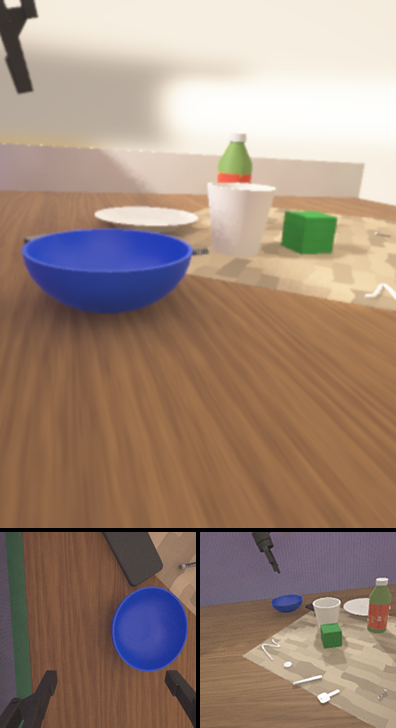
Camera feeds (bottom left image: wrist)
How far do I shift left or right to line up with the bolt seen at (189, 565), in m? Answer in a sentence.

The horizontal offset in the image from the tool tip to the bolt seen at (189, 565) is 0.167 meters to the right.

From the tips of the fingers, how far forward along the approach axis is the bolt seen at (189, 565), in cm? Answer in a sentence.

In the pointing direction, the distance still to close between the jaws and the bolt seen at (189, 565) is 22.7 centimeters.

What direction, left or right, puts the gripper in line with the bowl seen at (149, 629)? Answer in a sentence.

The bowl seen at (149, 629) is positioned to the gripper's right.

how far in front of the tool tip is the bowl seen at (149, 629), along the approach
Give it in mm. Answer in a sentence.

The gripper's remaining advance to be level with the bowl seen at (149, 629) is 174 millimeters.

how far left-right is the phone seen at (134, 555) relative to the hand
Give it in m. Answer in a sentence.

With respect to the gripper tips, the lateral displacement of the phone seen at (134, 555) is 0.055 meters to the right.

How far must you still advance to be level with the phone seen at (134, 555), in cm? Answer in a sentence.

To be level with the phone seen at (134, 555), the gripper must still advance 20.2 centimeters.

